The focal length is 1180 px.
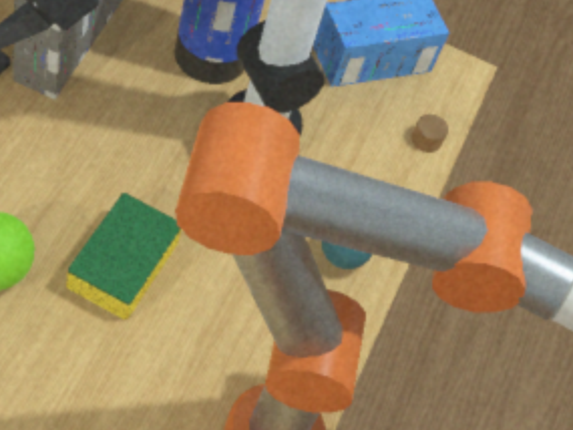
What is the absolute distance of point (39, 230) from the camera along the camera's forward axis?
1219 mm

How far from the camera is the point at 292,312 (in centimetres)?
89.1

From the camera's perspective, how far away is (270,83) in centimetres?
120.4

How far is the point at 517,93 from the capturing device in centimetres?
270.0
